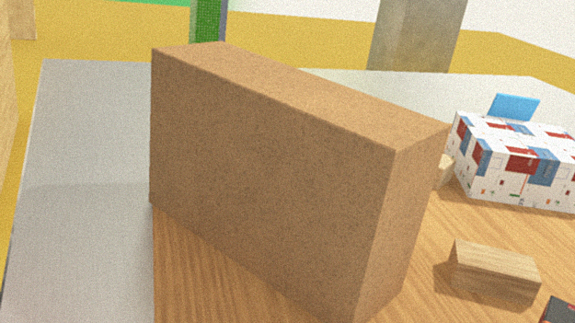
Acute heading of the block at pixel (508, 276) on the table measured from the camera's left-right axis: 13 deg
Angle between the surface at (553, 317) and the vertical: 90 deg
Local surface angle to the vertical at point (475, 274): 0 deg
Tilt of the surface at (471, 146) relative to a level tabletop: 90 deg
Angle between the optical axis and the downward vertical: 64 deg
